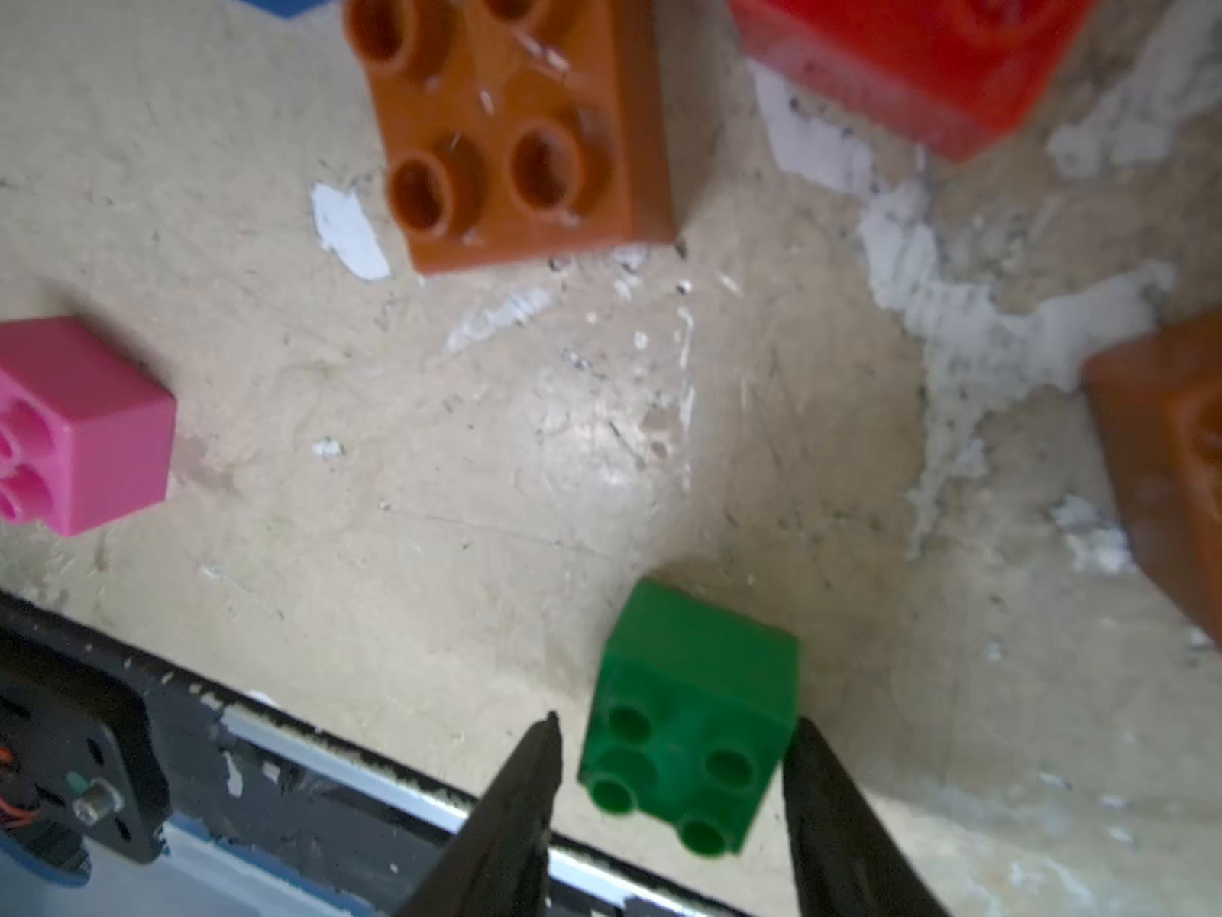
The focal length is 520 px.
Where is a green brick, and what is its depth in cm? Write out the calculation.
Location: (690, 716)
Endpoints: (597, 687), (782, 759)
Size in the image = √((782 - 597)² + (759 - 687)²) = 199 px
True size ≈ 3.1 cm
Distance = focal length × true size / size in the image = 520 × 3.1 / 199 = 8.1 cm
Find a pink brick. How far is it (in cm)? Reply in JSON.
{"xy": [64, 429], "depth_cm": 10.1}
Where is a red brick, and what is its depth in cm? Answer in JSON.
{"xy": [912, 63], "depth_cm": 4.9}
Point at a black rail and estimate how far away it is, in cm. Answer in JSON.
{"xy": [255, 754], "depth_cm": 15.8}
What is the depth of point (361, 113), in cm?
8.4
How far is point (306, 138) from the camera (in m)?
0.088
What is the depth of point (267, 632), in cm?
13.8
